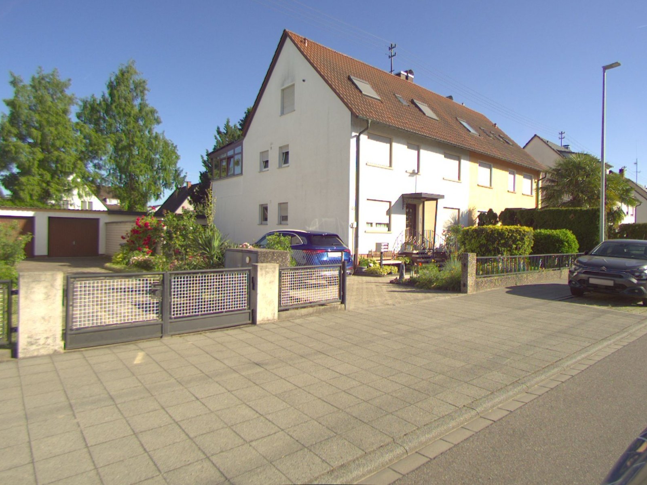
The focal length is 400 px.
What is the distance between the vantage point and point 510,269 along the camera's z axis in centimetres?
1361

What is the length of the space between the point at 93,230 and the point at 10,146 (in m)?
15.3

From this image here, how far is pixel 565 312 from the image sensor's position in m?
7.98

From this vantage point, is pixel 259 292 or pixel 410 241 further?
pixel 410 241

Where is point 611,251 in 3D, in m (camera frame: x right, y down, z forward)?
(8.35, 0.24, 11.54)

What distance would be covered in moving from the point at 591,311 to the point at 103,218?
23780 millimetres

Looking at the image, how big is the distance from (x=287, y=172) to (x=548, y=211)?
1250cm

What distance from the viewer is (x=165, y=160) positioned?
39739mm

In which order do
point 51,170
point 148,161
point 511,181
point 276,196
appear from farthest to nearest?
1. point 148,161
2. point 51,170
3. point 511,181
4. point 276,196

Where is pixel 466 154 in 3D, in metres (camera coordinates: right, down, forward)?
(7.66, -4.49, 21.24)

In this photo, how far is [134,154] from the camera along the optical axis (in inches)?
1492

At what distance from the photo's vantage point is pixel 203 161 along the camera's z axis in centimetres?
4417

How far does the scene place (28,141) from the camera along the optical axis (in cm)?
3569

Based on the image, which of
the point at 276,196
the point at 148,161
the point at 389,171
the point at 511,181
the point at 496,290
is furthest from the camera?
the point at 148,161

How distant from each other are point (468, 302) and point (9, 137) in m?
38.9

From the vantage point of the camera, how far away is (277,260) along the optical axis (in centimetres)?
684

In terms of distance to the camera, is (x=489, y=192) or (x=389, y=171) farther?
(x=489, y=192)

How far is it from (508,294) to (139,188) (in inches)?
1439

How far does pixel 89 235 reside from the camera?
75.7 ft

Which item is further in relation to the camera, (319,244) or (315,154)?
(315,154)

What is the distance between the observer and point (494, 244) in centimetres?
1543

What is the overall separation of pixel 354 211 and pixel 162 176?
98.4 ft

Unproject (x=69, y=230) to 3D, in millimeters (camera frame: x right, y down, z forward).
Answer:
(-14050, -636, 22432)
